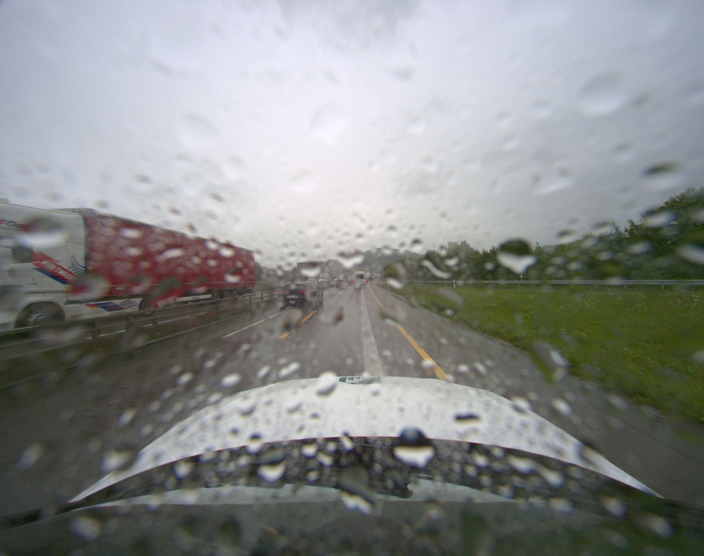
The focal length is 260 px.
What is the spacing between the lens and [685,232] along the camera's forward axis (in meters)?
19.8

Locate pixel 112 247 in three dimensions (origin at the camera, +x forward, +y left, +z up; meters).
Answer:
(9.78, 9.10, 1.05)

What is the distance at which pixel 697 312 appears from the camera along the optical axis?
725 cm

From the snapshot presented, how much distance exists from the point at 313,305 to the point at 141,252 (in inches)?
295

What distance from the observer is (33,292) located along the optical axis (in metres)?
7.50

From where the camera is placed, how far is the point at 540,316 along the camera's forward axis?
9.38m

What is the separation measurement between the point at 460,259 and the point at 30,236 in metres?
51.4

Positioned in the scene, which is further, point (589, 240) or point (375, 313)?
point (589, 240)

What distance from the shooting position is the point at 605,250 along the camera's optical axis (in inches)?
945

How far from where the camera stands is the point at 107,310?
9.50m

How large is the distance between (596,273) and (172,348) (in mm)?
32719

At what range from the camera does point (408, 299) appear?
1838 cm

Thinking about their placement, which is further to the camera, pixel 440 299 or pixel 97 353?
pixel 440 299

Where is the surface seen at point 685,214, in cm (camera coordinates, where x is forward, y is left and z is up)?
(1901, -2375, 444)

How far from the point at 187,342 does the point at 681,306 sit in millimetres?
16224

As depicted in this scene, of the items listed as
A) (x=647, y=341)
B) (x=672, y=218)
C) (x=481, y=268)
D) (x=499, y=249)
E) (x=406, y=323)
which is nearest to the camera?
(x=647, y=341)

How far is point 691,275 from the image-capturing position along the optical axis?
19.2 meters

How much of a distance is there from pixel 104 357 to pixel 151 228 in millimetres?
8373

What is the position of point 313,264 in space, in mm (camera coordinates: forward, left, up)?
(12432, 2047, 552)

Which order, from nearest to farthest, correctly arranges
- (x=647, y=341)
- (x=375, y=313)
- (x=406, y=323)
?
1. (x=647, y=341)
2. (x=406, y=323)
3. (x=375, y=313)

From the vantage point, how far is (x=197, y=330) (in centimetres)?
834

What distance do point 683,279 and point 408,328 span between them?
25.3 metres

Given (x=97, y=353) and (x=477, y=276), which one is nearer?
(x=97, y=353)
